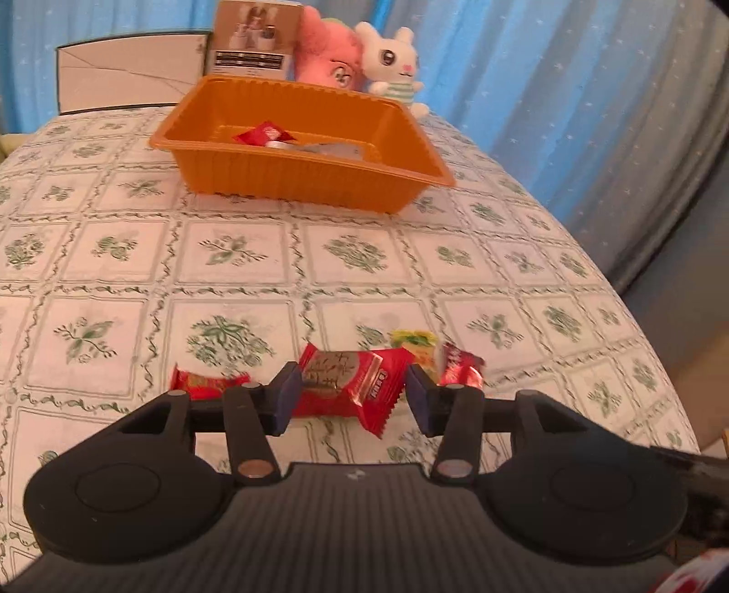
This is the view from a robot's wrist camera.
The flat white box seen at (127, 73): less than 0.19 m from camera?
Options: Yes | No
No

Determine whether the white rabbit plush seen at (394, 61) is positioned farther from the camera than the printed box seen at (253, 37).
Options: No | Yes
Yes

Estimate the real-world distance between the pink plush seen at (328, 50) and the printed box seen at (253, 37).
Options: 0.129 m | 0.228 m
0.129 m

What's the distance from my viewpoint to the small red snack seen at (204, 381)?
Options: 0.156 m | 0.098 m | 0.247 m | 0.062 m
0.156 m

From where this photo was taken, how far away is the orange tray seen at (300, 178)?
Options: 0.595 m | 1.251 m | 0.283 m
0.283 m

How far from the camera would you say the pink plush seen at (328, 50) is?
Options: 0.698 m | 0.312 m | 0.467 m
0.467 m

